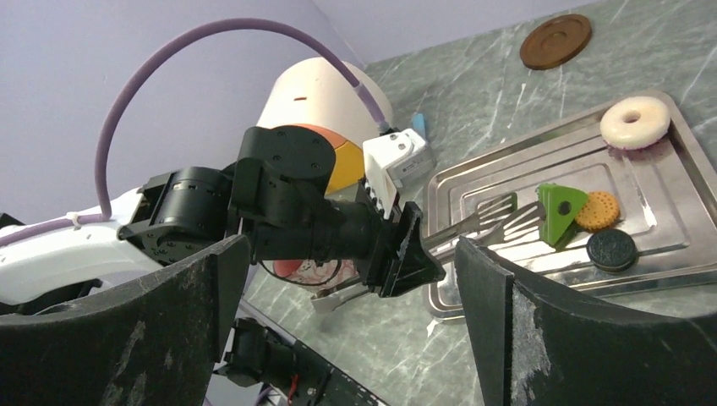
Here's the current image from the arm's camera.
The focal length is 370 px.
The direction from the steel tray near (x=660, y=178) to the black treat near (x=610, y=247) in the image: down or up?
[A] up
[B] down

B

Centring the black treat near (x=610, y=247) horizontally in the frame: does it need to travel right or left?
[A] right
[B] left

B

Pick left or right: which side of the green treat near (x=563, y=199) is the hand on in the photo?
[A] left
[B] right

A

Relative to the gripper, is the steel tray near (x=660, y=178) on the right or the left in this photo?
[A] left
[B] right

B

